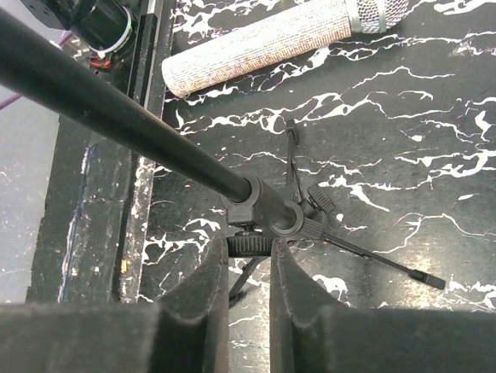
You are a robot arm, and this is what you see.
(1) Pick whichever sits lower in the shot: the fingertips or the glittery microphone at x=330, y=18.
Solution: In the shot, the fingertips appear lower than the glittery microphone at x=330, y=18.
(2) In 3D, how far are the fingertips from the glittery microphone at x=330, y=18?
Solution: The distance separating the glittery microphone from the fingertips is 23.1 cm.
